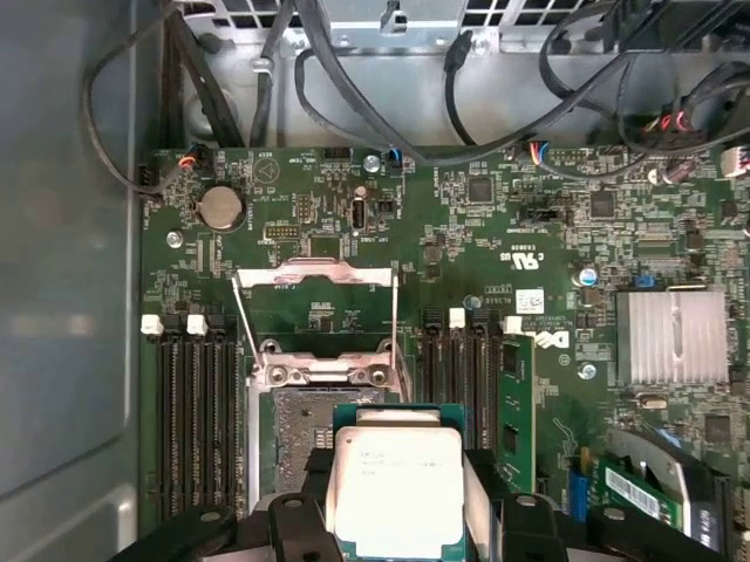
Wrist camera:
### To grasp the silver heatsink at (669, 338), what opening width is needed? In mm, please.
approx. 46 millimetres

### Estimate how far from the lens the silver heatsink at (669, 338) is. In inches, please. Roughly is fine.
approx. 8 inches

